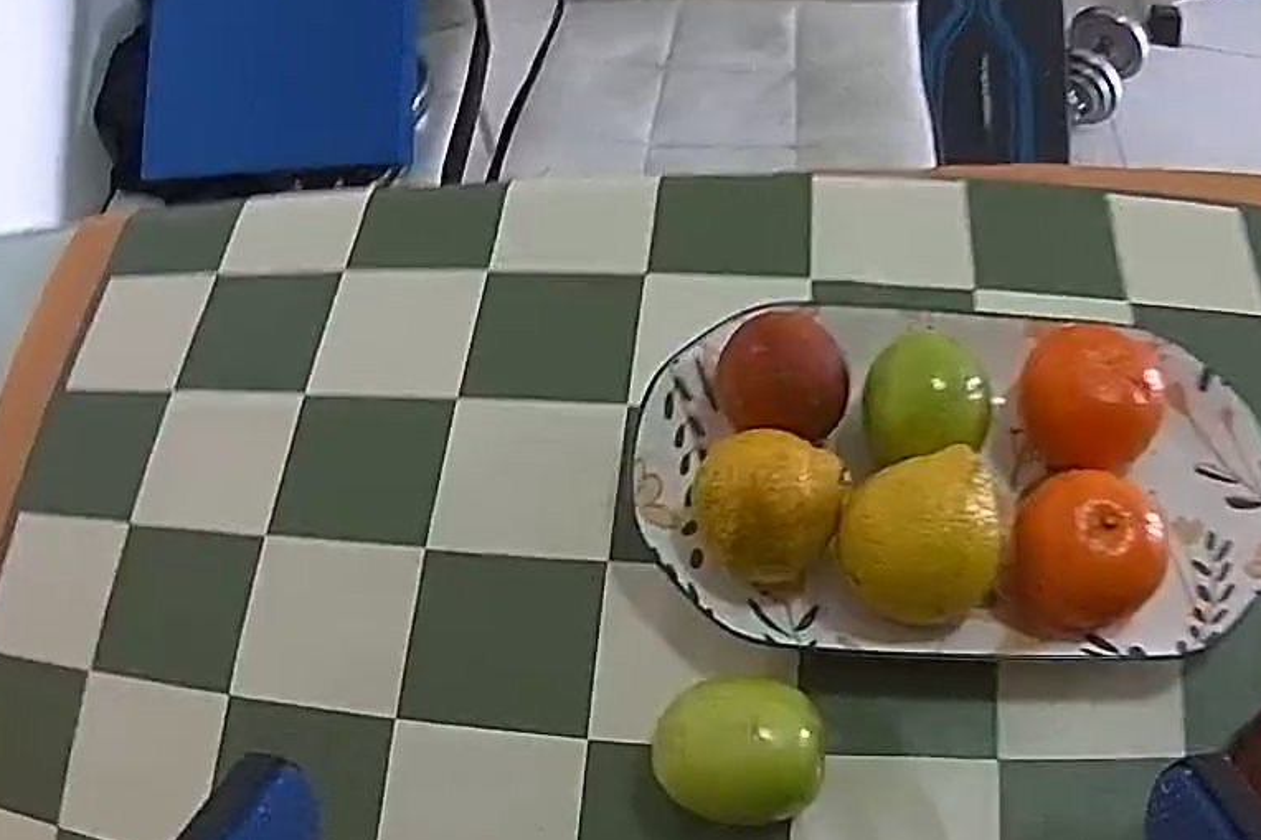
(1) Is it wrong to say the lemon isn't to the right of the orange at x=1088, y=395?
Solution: no
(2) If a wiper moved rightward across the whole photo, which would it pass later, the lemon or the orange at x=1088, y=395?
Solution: the orange
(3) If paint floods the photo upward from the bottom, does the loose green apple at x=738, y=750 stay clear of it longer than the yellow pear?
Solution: no
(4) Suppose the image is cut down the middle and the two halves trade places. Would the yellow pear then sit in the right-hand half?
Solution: no
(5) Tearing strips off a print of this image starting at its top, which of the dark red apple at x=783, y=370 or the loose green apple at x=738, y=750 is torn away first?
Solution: the dark red apple
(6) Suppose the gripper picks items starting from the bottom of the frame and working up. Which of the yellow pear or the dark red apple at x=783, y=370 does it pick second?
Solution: the dark red apple
